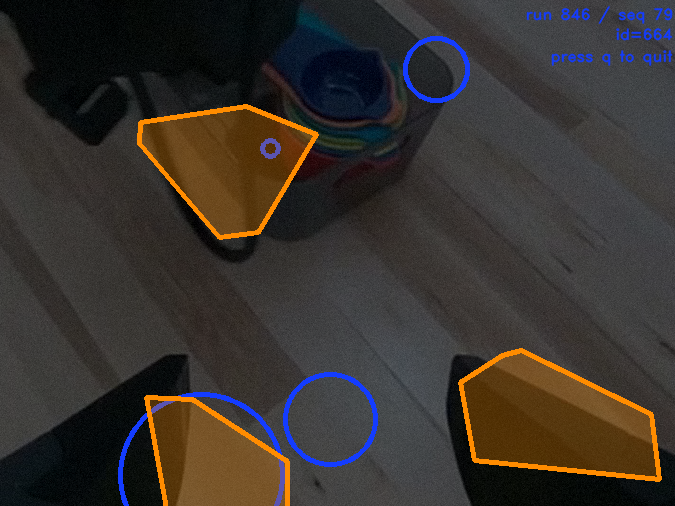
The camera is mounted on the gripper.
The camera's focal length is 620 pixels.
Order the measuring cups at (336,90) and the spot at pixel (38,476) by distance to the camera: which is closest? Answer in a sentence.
Of the two, the measuring cups at (336,90) and the spot at pixel (38,476), the one nearest the camera is the spot at pixel (38,476).
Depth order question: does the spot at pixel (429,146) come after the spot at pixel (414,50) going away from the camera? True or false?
True.
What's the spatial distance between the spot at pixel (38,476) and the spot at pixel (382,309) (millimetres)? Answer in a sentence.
As the crow flies, the spot at pixel (38,476) to the spot at pixel (382,309) is 341 millimeters.
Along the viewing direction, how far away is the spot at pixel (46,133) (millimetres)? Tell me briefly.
The spot at pixel (46,133) sits 433 millimeters from the camera.
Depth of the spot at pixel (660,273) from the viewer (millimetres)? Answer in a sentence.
Measured from the camera, the spot at pixel (660,273) is 427 millimeters away.
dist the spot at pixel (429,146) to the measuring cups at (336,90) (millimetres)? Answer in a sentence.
Measured in 3D, the distance from the spot at pixel (429,146) to the measuring cups at (336,90) is 104 millimeters.
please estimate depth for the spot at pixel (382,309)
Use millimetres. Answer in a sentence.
The camera sees the spot at pixel (382,309) at a depth of 395 millimeters.
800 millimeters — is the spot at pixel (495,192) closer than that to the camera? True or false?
True.
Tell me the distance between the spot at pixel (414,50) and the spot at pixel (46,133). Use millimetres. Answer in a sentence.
The spot at pixel (414,50) and the spot at pixel (46,133) sit about 266 millimeters from each other.
